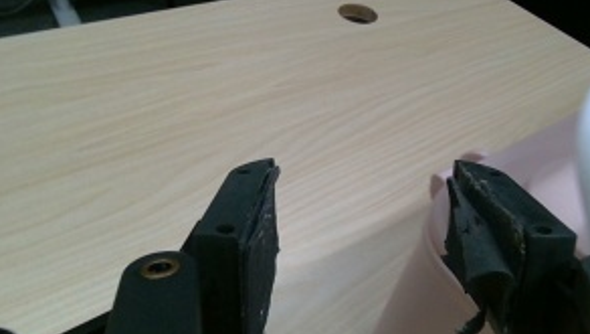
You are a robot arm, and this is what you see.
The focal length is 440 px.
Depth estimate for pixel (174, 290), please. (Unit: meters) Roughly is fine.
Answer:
0.07 meters
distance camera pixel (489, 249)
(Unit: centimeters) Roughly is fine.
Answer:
8 centimeters
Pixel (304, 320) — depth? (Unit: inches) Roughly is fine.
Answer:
10 inches
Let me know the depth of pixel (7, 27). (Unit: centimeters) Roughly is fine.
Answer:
151 centimeters
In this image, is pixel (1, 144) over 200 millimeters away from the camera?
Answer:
yes
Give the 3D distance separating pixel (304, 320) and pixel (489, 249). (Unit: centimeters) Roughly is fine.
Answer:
20 centimeters
